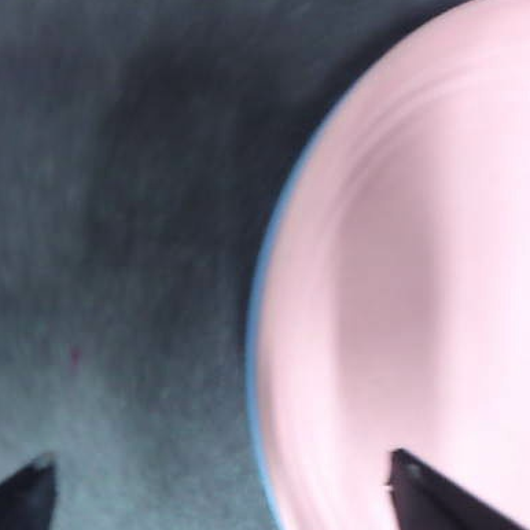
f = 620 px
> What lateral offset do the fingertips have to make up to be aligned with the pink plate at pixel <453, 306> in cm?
Right 6.8 cm.
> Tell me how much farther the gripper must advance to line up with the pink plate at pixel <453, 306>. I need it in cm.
7.3 cm.
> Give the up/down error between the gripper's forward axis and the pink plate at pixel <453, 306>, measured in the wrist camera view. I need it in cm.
Up 0.9 cm.
